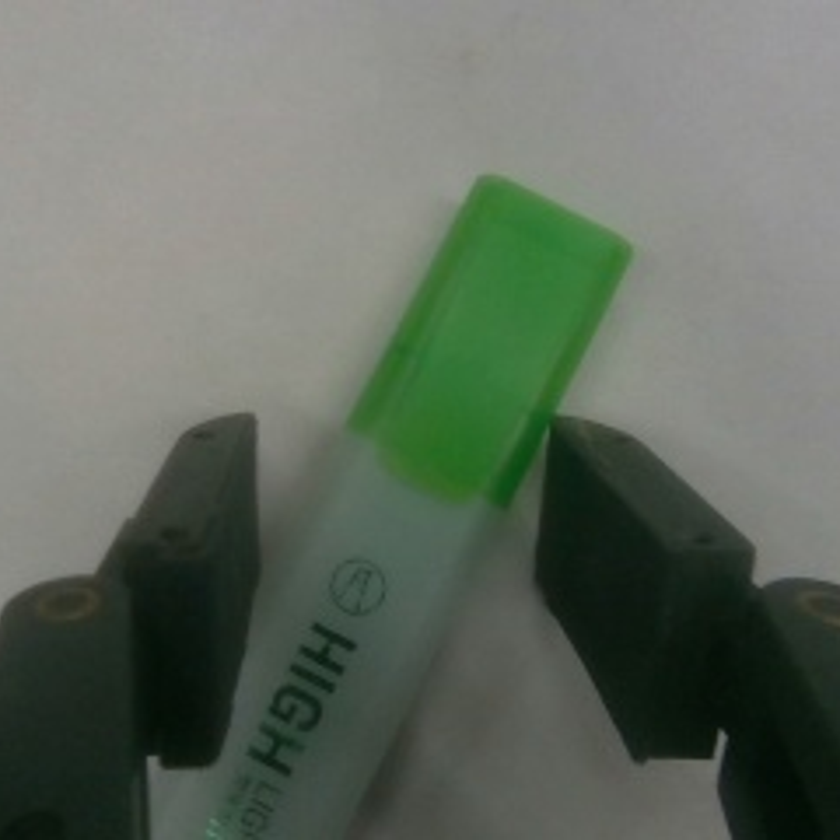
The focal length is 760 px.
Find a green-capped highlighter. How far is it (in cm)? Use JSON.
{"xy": [460, 400], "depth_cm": 10.1}
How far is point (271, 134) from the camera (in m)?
0.12
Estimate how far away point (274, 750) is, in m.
0.10
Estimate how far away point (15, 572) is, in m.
0.12
